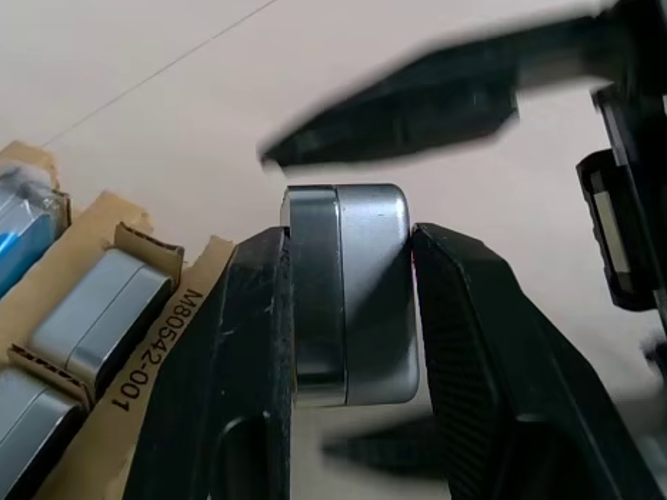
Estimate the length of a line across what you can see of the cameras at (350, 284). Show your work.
Physical span ≈ 4.0 cm
Edge pixels: (343, 185), (359, 405)
Span in the image = √((359 - 343)² + (405 - 185)²) = 221 px
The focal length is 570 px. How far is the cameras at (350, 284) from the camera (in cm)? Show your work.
Depth = focal length × physical span / span in the image = 570 × 4.0 / 221 = 10.3 cm
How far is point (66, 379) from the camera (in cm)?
15.3
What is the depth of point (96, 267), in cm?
17.6
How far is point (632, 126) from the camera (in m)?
0.127
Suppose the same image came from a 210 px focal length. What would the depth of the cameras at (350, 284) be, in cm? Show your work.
Depth = focal length × physical span / span in the image = 210 × 4.0 / 221 = 3.8 cm
